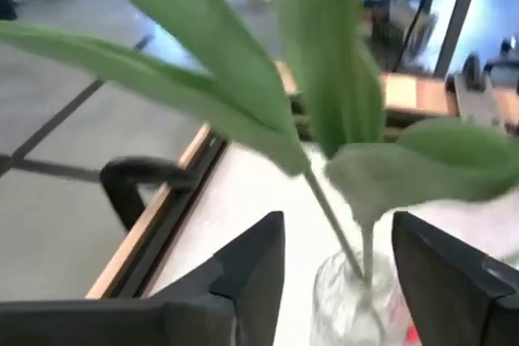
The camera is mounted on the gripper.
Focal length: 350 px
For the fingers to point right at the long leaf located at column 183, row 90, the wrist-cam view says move up.
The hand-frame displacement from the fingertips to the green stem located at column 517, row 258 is 18.4 cm to the right, 13.3 cm down and 18.0 cm forward.
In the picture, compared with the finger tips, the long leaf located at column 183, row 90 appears higher.
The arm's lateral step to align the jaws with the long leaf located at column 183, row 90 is 4.8 cm to the left.
